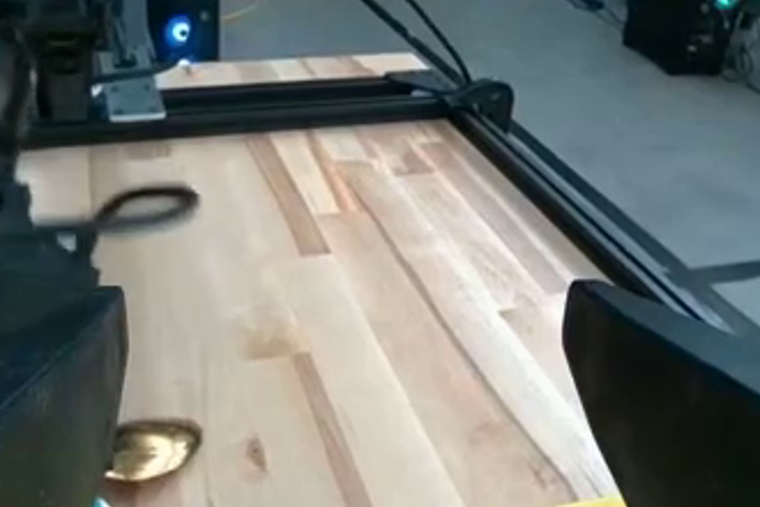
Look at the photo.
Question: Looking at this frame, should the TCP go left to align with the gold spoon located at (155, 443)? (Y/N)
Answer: Y.

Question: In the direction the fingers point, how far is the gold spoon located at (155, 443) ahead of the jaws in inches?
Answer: Around 8.4 inches.

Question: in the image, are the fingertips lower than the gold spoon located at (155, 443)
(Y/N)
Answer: N.

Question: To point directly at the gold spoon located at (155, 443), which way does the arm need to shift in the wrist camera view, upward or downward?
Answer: Down.

